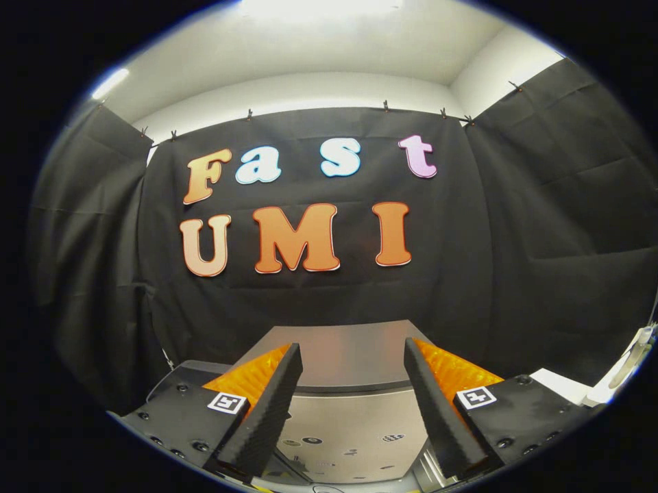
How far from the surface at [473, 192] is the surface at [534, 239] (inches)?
roughly 17.3 in

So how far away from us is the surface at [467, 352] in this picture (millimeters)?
roughly 873 mm

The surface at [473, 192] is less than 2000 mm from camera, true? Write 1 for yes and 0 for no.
1

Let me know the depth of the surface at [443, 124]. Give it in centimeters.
roughly 102.0 cm

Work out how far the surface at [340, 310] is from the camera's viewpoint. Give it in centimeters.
roughly 92.0 cm

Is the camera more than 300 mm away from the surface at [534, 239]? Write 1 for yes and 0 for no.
1

